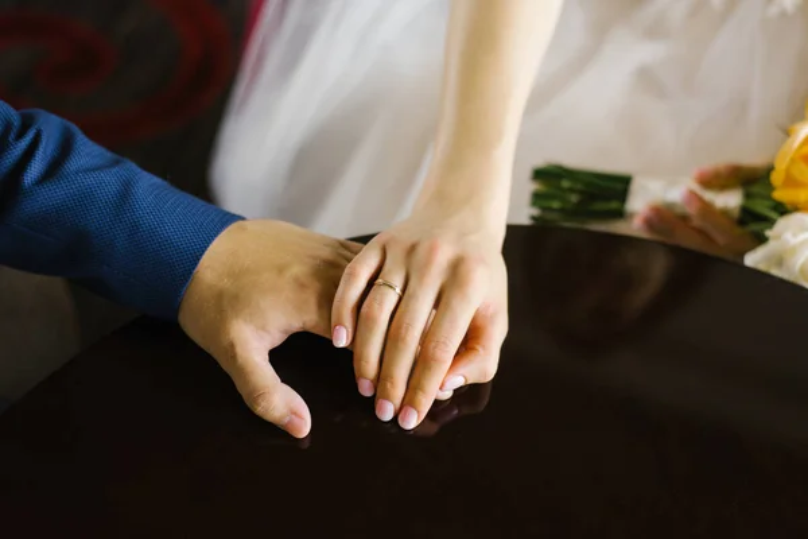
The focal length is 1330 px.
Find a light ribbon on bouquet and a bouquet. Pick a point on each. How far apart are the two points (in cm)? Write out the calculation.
Light ribbon on bouquet: pixel (676, 194), depth ≈ 104.2 cm
Bouquet: pixel (640, 194), depth ≈ 105.1 cm
Offset in the image plane ≈ 2.7 cm
Depth offset = 105.1 − 104.2 = 0.9 cm
Straight-line distance = √(offset in the image plane² + depth offset²) = √(2.7² + 0.9²) = 2.8 cm
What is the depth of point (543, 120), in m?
1.11
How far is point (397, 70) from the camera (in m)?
1.16
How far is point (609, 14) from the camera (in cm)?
118.6
